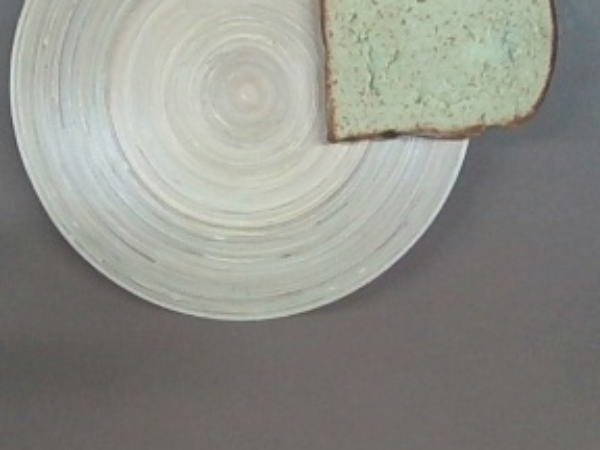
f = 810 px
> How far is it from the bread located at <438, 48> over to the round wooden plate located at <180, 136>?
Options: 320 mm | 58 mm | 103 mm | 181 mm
181 mm
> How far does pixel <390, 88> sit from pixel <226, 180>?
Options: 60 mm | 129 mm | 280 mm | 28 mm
129 mm
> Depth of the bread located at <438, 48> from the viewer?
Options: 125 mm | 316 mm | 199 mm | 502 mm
502 mm
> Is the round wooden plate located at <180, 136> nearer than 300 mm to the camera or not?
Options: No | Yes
No
